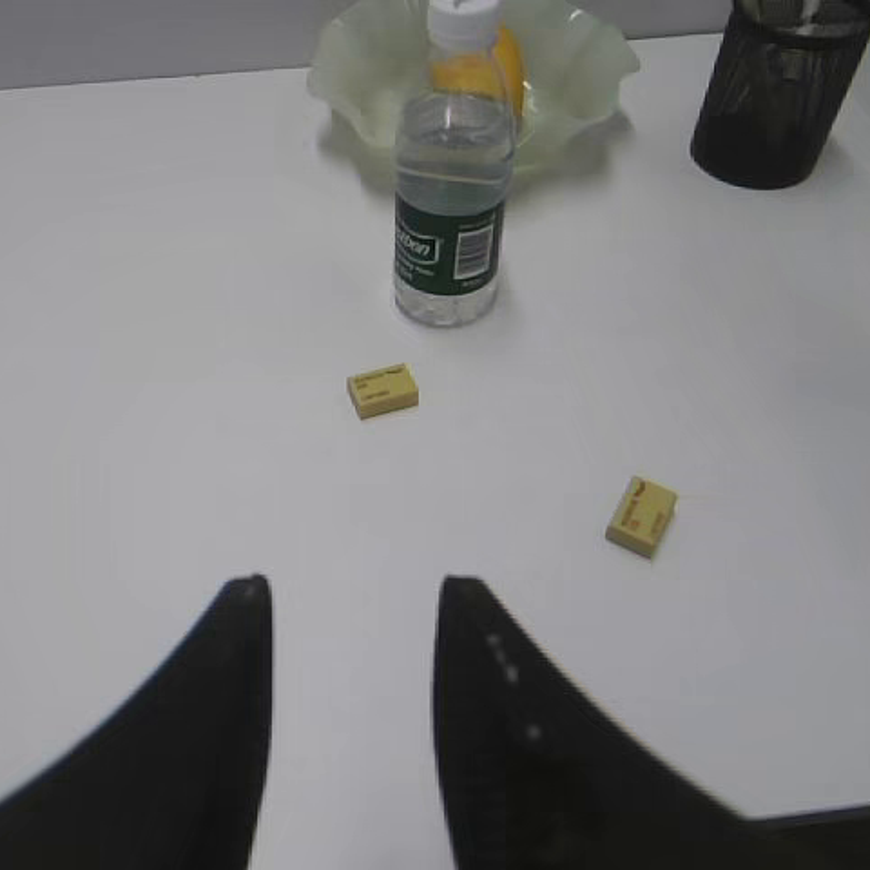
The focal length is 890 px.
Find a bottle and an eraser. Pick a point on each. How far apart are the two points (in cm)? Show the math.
Bottle: pixel (459, 125), depth ≈ 42.7 cm
Eraser: pixel (644, 512), depth ≈ 40.2 cm
Difference across the image ≈ 19.8 cm
Depth difference = 42.7 − 40.2 = 2.5 cm
Distance = √(difference across the image² + depth difference²) = √(19.8² + 2.5²) = 20.0 cm
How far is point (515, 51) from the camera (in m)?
0.619
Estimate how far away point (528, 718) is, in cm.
8.3
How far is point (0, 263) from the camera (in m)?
0.556
